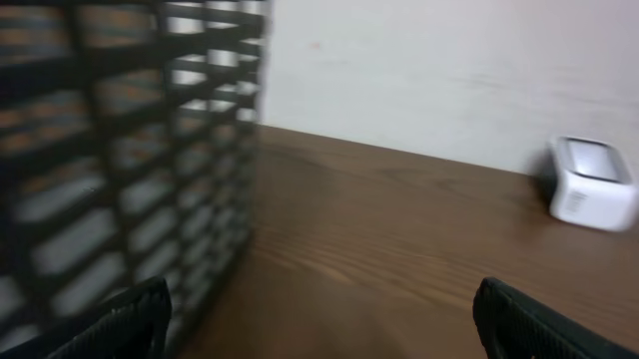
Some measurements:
> Judging by depth only, is the spot at pixel (153, 216) nearer to the viewer than the spot at pixel (234, 205)? Write 1 for yes and 0 for no.
1
> Depth difference? the spot at pixel (553, 117) vs. the spot at pixel (406, 320).
I'd say 22.0 centimetres.
> Which sits in front relative to the camera, the spot at pixel (316, 201) or the spot at pixel (434, 67)?
The spot at pixel (316, 201), by the look of it.
> how far away is the spot at pixel (248, 245) from the camera in this shot
About 35.0 centimetres.
> Can you estimate how far the spot at pixel (406, 320) is from the spot at pixel (553, 117)?
roughly 42.7 centimetres
